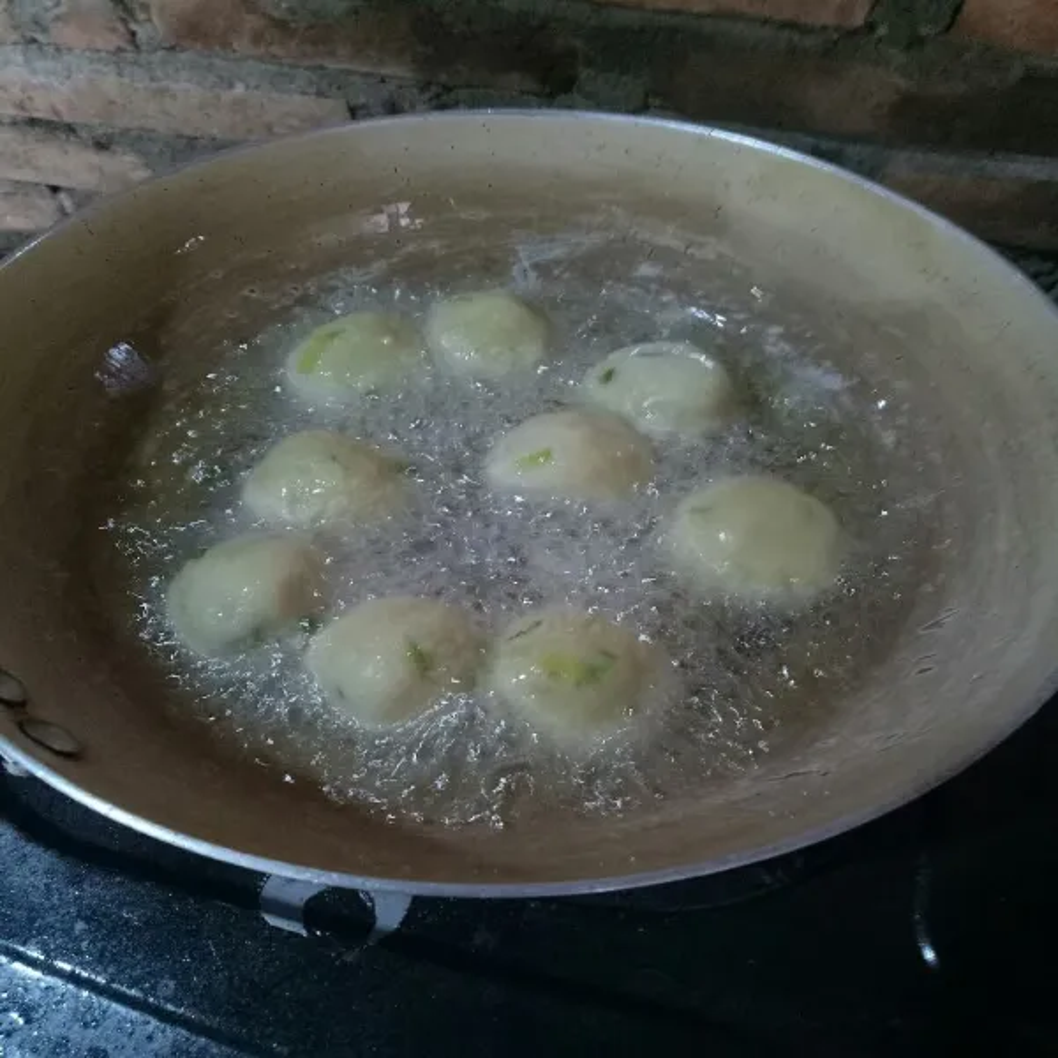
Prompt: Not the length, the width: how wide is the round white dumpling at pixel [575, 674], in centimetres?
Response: 4.8 cm

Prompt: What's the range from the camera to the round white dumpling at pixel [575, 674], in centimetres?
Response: 44.8 cm

